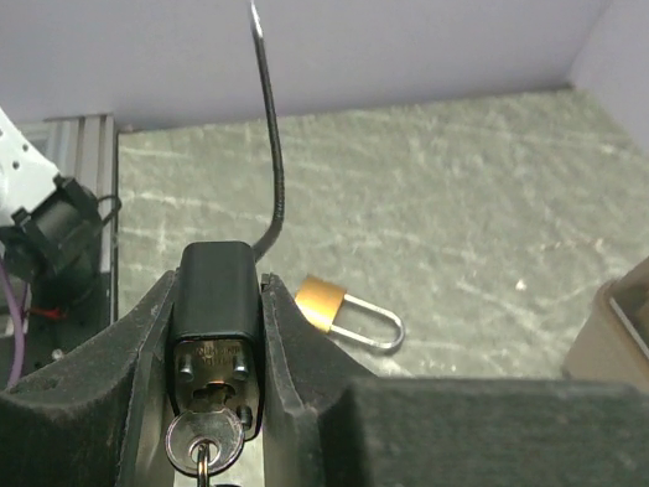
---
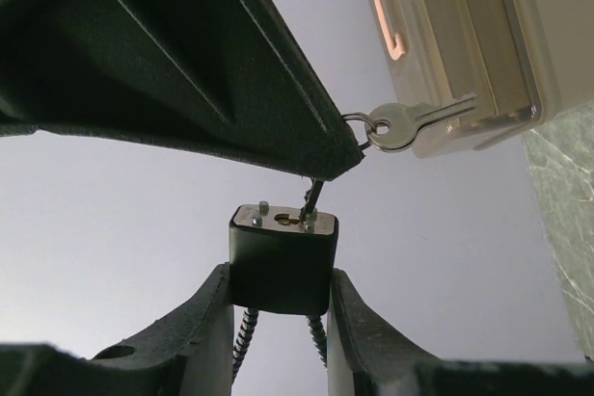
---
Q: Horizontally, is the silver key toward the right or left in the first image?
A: Left
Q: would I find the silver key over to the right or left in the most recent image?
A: Right
